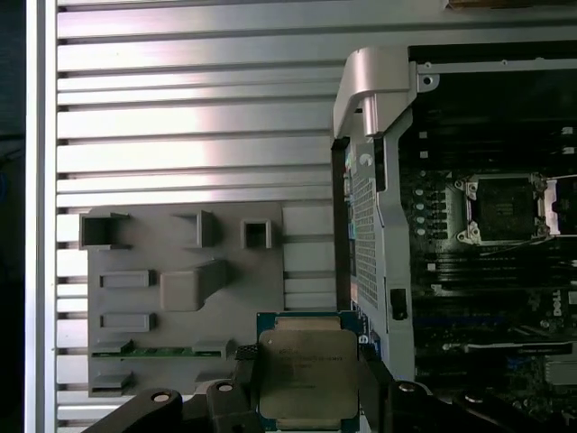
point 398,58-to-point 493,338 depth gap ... 8 cm
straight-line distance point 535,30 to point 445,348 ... 37 cm
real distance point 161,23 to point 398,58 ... 31 cm
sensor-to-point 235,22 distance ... 41 cm
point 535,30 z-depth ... 40 cm
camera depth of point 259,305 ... 39 cm
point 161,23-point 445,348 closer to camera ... Point 445,348
